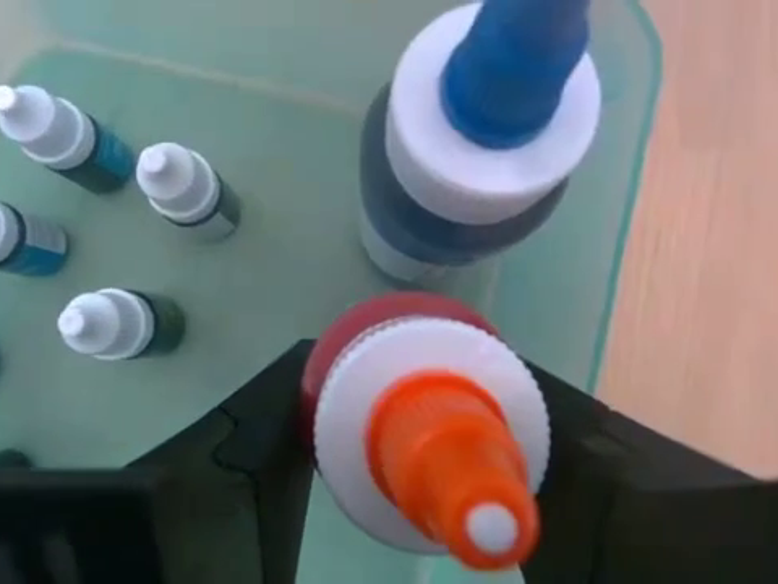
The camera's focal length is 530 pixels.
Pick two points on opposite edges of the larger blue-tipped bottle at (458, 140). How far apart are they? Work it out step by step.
Physical span ≈ 3.5 cm
Endpoints: (362, 140), (590, 140)
Span in pixels = 590 − 362 = 228 px
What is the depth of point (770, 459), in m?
0.152
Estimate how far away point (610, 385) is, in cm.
15.6
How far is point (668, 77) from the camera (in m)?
0.167
